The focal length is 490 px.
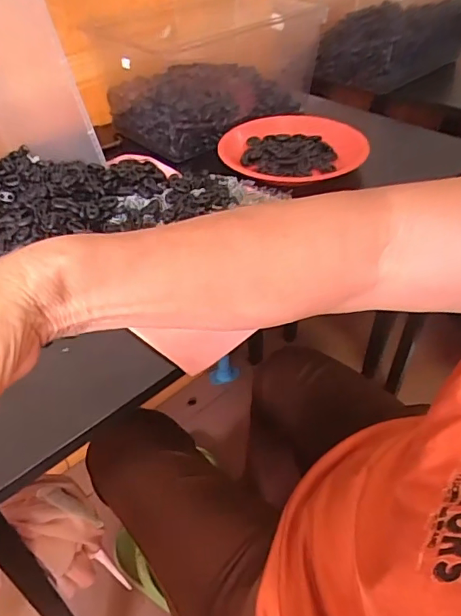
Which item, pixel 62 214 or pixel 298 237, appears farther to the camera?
pixel 62 214

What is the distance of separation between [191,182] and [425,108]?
1.772 ft

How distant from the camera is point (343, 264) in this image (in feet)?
0.992

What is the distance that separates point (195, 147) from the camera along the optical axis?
72.5 centimetres

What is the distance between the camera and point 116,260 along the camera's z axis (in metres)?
0.238

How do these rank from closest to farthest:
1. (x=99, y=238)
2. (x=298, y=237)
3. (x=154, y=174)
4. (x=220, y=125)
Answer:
1. (x=99, y=238)
2. (x=298, y=237)
3. (x=154, y=174)
4. (x=220, y=125)

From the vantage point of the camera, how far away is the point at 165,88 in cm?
73.0

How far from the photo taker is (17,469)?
1.114 feet

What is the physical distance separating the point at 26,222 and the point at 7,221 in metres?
0.040

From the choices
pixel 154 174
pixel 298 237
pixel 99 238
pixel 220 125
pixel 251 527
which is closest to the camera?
pixel 99 238

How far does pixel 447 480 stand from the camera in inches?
10.59

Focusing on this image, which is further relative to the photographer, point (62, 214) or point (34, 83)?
point (34, 83)

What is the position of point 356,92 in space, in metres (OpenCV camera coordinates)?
(0.222, -0.379, 0.925)

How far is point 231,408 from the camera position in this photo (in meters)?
1.232

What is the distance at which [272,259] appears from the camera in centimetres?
27.9

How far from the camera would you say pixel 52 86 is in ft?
2.257

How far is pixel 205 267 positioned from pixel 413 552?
18.2cm

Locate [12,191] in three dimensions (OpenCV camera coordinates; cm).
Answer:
(-27.7, -14.5, 62.9)

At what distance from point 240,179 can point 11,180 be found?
0.966 feet

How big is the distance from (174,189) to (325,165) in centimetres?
21.5

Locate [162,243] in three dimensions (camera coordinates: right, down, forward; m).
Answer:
(-0.035, -0.032, 0.253)

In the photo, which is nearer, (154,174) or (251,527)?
(251,527)

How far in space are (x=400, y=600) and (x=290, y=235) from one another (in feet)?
0.643
